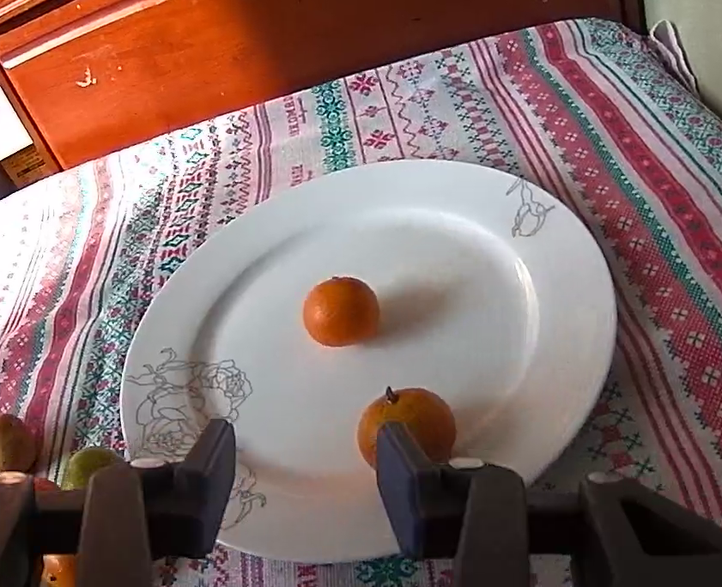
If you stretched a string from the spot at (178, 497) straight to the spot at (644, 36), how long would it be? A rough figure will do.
0.43 m
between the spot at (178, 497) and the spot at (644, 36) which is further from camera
the spot at (644, 36)
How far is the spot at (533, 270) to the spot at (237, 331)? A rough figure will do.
0.13 m
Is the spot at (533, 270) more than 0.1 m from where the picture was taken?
yes
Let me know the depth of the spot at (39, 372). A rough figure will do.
0.30 m
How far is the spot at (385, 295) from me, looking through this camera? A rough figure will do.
0.27 m
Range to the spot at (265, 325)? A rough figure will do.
0.28 m
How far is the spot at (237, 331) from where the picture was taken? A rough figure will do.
0.28 m
